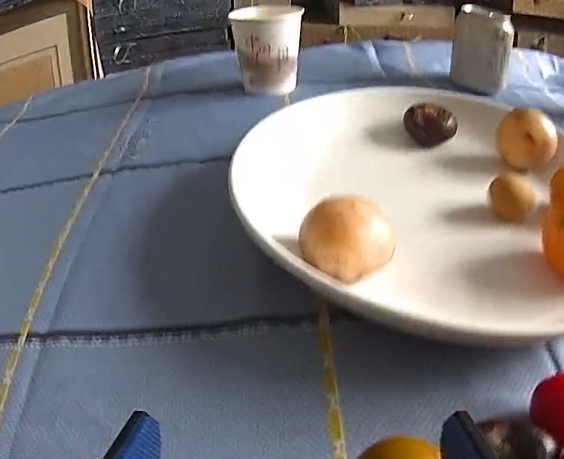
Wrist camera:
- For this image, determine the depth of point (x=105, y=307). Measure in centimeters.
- 22.6 centimeters
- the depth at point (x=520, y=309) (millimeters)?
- 198 millimeters
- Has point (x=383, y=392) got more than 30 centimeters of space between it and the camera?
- No
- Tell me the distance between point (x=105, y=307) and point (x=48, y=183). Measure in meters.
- 0.171 meters
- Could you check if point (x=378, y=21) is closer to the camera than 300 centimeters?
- Yes
